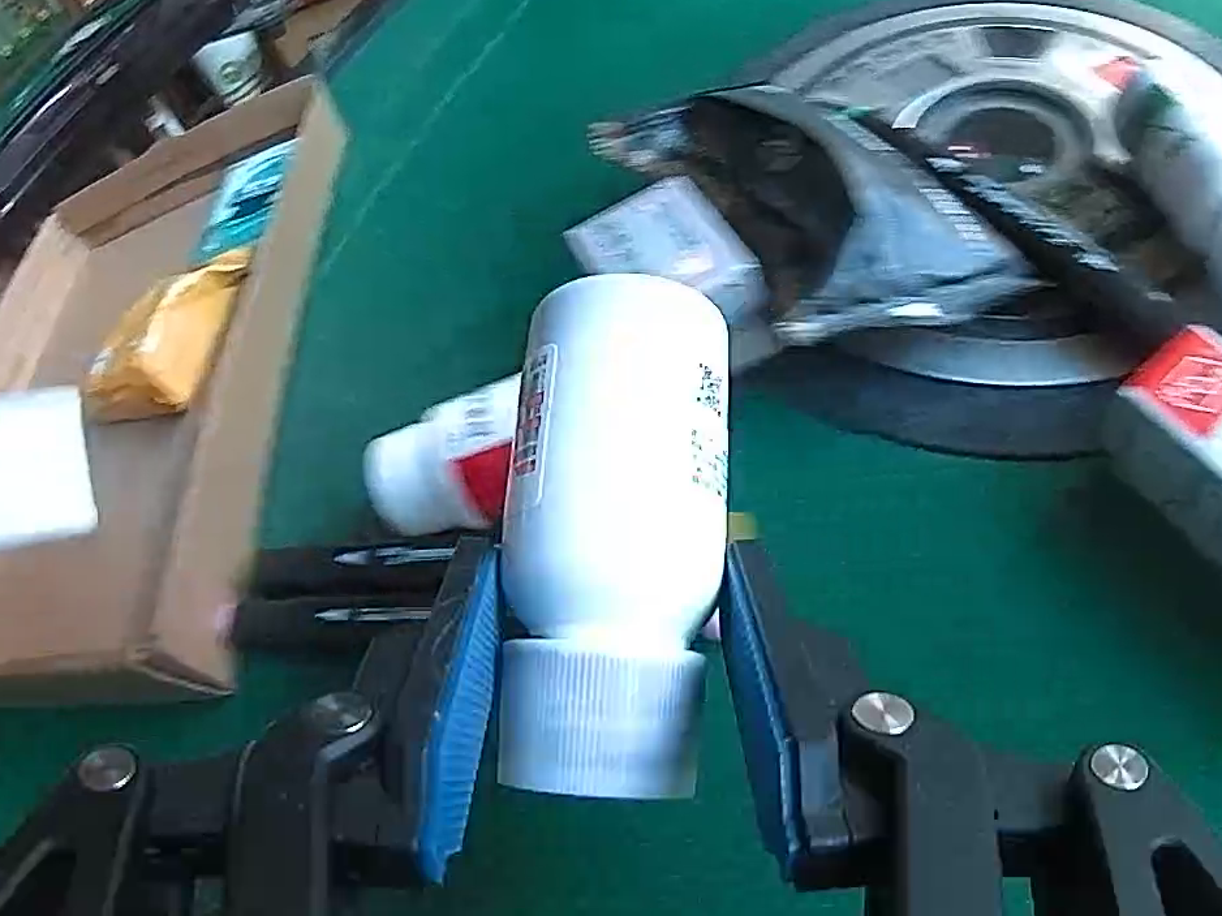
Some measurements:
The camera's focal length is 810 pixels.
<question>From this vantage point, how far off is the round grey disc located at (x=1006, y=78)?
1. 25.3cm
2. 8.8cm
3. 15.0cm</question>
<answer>1. 25.3cm</answer>
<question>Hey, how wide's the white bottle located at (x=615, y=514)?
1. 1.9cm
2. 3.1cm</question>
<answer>2. 3.1cm</answer>
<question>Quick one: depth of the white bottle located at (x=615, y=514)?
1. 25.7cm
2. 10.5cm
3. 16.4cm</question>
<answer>2. 10.5cm</answer>
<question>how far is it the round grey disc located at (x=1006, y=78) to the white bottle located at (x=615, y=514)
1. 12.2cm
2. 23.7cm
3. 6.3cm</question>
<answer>2. 23.7cm</answer>
